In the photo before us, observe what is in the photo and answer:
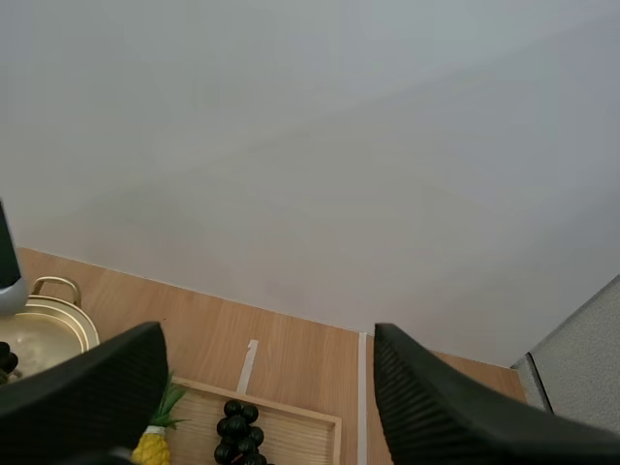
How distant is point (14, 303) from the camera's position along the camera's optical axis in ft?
0.782

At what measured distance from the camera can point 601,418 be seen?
45.8 cm

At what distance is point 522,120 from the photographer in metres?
0.361

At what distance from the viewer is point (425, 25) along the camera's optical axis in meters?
0.316

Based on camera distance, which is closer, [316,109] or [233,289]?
[316,109]

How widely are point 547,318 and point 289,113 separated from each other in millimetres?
458

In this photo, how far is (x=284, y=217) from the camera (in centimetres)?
46.5

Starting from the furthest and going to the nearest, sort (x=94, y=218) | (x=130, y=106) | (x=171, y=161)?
1. (x=94, y=218)
2. (x=171, y=161)
3. (x=130, y=106)

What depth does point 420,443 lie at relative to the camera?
0.078 m

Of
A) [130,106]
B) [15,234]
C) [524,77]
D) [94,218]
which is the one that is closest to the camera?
[524,77]

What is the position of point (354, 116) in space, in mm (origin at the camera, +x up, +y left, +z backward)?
(120, -42, -374)

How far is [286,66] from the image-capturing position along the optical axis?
1.148ft

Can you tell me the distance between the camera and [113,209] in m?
0.487

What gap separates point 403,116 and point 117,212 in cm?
37.5

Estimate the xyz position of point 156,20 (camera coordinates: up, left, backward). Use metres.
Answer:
(0.195, 0.141, -0.335)

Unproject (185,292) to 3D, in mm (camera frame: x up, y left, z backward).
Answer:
(-85, 193, -569)

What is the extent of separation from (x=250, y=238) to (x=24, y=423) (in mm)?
434

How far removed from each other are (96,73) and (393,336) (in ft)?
1.335

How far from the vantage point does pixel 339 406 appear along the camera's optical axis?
0.497 metres

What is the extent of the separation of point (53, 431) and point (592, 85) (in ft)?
1.429

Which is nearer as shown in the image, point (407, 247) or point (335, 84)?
point (335, 84)

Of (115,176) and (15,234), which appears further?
(15,234)

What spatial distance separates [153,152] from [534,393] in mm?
630
